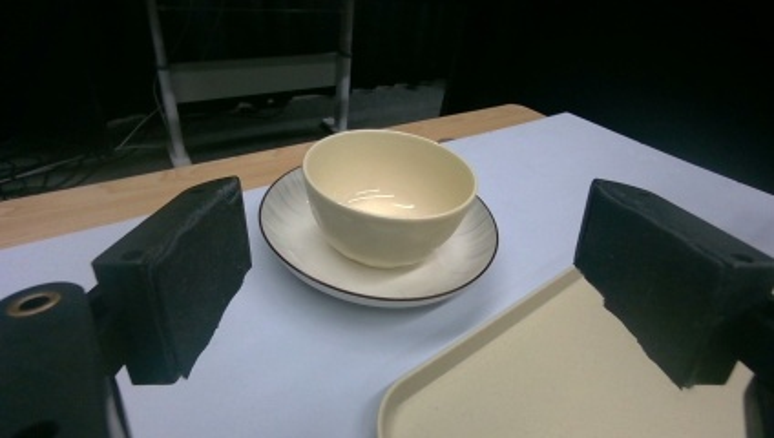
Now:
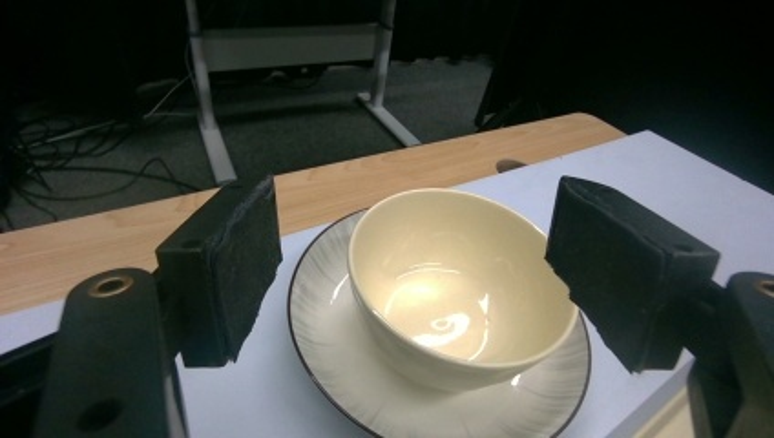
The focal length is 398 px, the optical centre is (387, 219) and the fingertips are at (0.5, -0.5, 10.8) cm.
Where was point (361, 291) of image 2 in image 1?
[320, 192]
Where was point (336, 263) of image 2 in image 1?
[297, 197]
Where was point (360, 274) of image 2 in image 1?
[317, 183]
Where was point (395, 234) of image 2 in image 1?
[345, 163]
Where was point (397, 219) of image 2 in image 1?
[346, 151]
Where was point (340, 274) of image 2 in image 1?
[301, 206]
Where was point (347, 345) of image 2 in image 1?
[310, 250]
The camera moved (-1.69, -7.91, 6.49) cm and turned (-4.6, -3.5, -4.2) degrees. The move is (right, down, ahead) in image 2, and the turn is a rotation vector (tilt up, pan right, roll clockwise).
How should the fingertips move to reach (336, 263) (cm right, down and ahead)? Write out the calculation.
In image 1: (297, 197)
Lens distortion: small
With the camera's turn undone = (297, 197) rotated by (4.6, 3.5, 4.2) degrees = (325, 160)
Shift in y = 160 - 263 = -103 px
Pixels from centre = 160 - 219 = -59 px
Depth = (focal length * move down - pixels from centre * move ahead) / shift = (398 * (-7.91) - (-59) * 6.49) / (-103) = (-3148.18 - (-382.91)) / (-103) = -2765.27 / (-103) = 26.8 cm
Right of the camera = (x - centre x) * depth / focal length = (336 - 387) * 26.8 / 398 = -3.4 cm
Down from the camera = (y - centre y) * depth / focal length = (263 - 219) * 26.8 / 398 = 3.0 cm
Offset = (right, down, depth) - fingertips = (-3.4, 3.0, 26.8) - (0.5, -0.5, 10.8) = (-3.9, 3.5, 16.0) cm
Between the fingers? no
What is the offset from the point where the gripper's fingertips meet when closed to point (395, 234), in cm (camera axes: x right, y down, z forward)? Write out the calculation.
In image 1: (345, 163)
Lens distortion: small
With the camera's turn undone = (345, 163) rotated by (4.6, 3.5, 4.2) degrees = (374, 128)
Shift in y = 128 - 234 = -106 px
Pixels from centre = 128 - 219 = -91 px
Depth = (focal length * move down - pixels from centre * move ahead) / shift = (398 * (-7.91) - (-91) * 6.49) / (-106) = (-3148.18 - (-590.59)) / (-106) = -2557.59 / (-106) = 24.1 cm
Right of the camera = (x - centre x) * depth / focal length = (395 - 387) * 24.1 / 398 = 0.5 cm
Down from the camera = (y - centre y) * depth / focal length = (234 - 219) * 24.1 / 398 = 0.9 cm
Offset = (right, down, depth) - fingertips = (0.5, 0.9, 24.1) - (0.5, -0.5, 10.8) = (0.0, 1.4, 13.3) cm
Between the fingers? no
